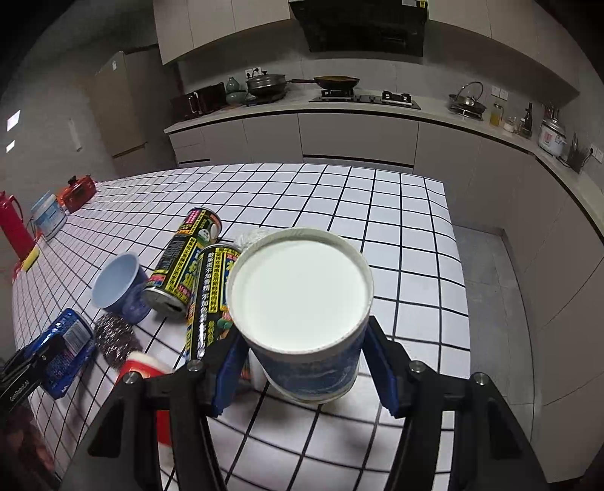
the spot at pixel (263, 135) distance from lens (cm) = 147.0
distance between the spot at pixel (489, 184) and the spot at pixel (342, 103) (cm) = 111.4
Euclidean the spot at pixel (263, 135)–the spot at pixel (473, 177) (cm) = 149.2
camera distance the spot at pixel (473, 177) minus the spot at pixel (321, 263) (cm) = 107.6
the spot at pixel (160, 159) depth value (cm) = 176.4
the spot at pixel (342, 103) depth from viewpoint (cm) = 116.2
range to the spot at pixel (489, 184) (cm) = 114.2
